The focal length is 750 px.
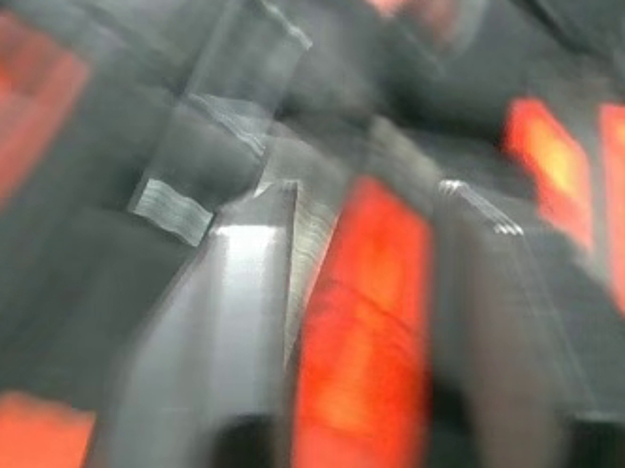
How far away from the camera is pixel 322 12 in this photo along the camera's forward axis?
0.199m

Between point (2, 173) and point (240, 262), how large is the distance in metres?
0.121

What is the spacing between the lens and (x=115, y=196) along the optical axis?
171 millimetres

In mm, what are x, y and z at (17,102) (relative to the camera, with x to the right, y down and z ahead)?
(-75, -33, 185)

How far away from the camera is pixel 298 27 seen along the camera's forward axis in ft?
0.646

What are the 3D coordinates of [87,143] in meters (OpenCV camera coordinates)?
(-0.055, -0.022, 0.179)

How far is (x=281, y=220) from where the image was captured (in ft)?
0.263

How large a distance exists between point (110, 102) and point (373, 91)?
0.218 ft

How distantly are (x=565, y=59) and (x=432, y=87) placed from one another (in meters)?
0.035

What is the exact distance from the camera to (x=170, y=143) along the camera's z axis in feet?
0.580

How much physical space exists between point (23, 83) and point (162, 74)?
36 millimetres

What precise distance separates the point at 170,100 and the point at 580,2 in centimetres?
11.2

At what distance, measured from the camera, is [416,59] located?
0.186 metres

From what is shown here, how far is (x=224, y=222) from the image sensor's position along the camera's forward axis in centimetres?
8.0

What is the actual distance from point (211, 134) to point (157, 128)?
0.014m

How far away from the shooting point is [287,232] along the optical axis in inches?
3.14

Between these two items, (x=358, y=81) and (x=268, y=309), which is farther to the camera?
(x=358, y=81)

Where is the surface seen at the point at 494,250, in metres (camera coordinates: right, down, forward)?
(0.019, 0.002, 0.078)

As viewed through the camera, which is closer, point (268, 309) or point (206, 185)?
point (268, 309)

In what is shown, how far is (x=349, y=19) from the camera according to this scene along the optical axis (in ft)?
0.644
